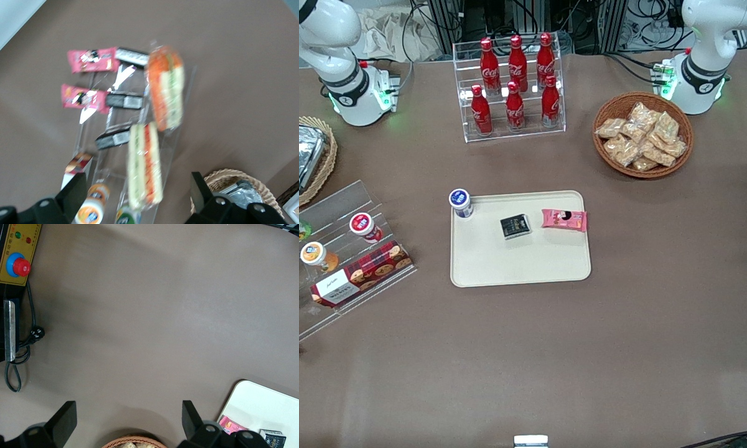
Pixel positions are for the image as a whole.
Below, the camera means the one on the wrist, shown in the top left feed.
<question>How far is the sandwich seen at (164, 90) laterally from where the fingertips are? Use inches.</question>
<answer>1.1 inches right</answer>
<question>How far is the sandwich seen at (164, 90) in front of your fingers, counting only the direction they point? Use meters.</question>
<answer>0.127 meters</answer>
